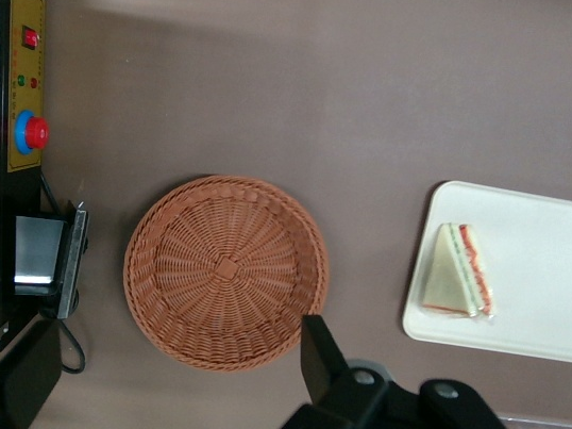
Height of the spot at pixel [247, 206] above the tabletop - 17 millimetres
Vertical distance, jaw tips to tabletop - 466 millimetres
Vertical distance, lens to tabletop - 622 millimetres
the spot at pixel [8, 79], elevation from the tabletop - 118 millimetres
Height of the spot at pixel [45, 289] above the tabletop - 64 millimetres
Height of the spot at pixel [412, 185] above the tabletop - 0 millimetres
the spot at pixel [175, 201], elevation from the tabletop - 40 millimetres
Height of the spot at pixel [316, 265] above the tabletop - 47 millimetres
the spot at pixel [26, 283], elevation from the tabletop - 64 millimetres
